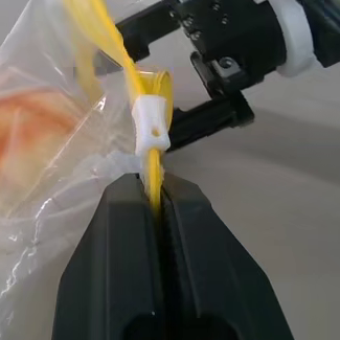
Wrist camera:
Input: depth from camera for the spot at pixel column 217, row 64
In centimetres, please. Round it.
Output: 21cm.
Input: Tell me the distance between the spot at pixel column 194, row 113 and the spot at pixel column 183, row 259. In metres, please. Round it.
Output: 0.16m.
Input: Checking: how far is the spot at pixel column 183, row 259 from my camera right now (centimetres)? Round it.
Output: 7cm.
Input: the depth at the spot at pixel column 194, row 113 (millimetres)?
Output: 220mm.
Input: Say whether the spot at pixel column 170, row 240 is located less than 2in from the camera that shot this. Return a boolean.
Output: False
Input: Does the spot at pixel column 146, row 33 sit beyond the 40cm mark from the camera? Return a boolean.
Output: False
